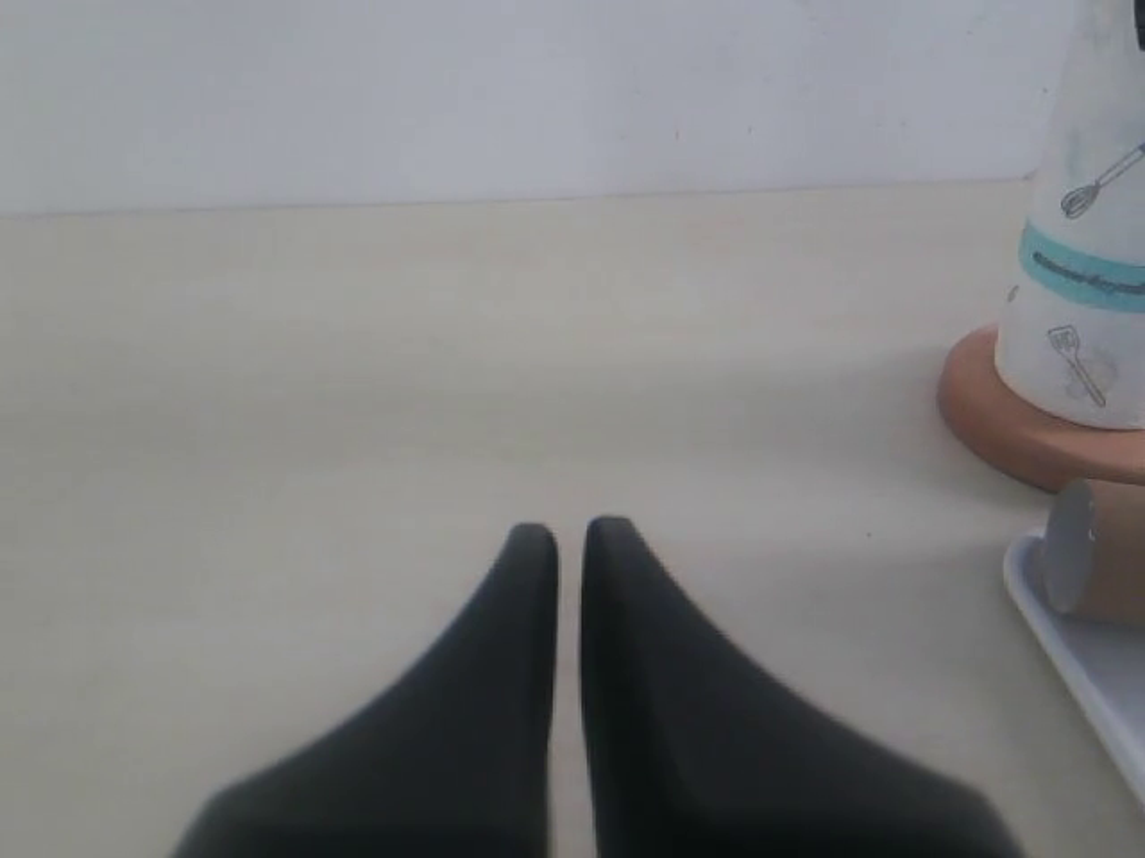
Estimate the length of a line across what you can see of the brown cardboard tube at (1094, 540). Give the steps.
Physical span: about 4.6 cm
Edges: (1094, 481), (1094, 619)
Apparent span = 619 - 481 = 138 px
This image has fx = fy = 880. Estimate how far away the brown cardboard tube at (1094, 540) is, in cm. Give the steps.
Depth = focal length * physical span / apparent span = 880 * 4.6 / 138 = 29.3 cm
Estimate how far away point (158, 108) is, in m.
0.603
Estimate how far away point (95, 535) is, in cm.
37.1
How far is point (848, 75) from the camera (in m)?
0.597
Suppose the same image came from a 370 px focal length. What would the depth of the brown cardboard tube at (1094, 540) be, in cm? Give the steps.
Depth = focal length * physical span / apparent span = 370 * 4.6 / 138 = 12.3 cm
